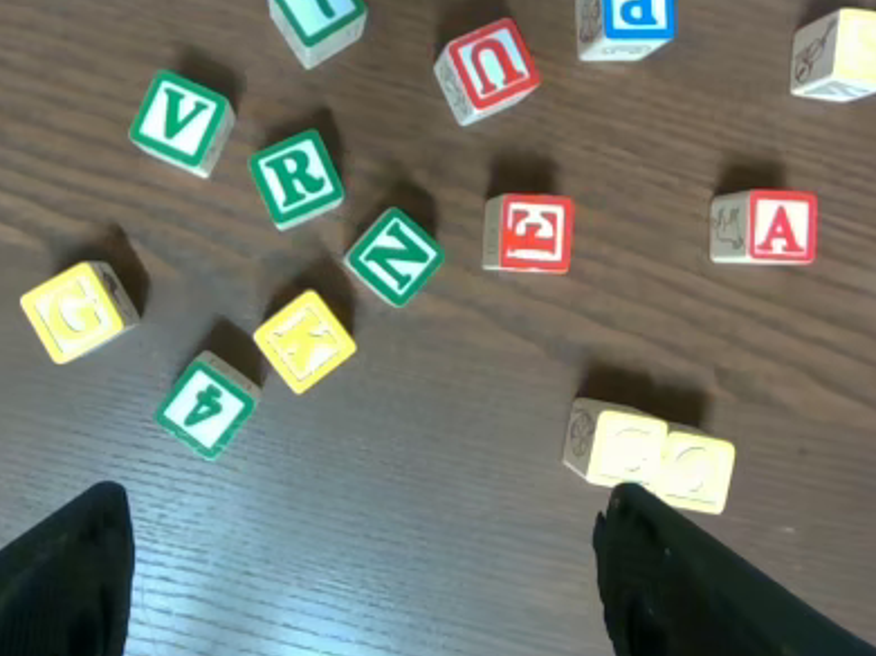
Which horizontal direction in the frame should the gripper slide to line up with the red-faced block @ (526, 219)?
right
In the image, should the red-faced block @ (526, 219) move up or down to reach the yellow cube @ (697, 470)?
down
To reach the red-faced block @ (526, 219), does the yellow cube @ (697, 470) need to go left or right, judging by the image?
left
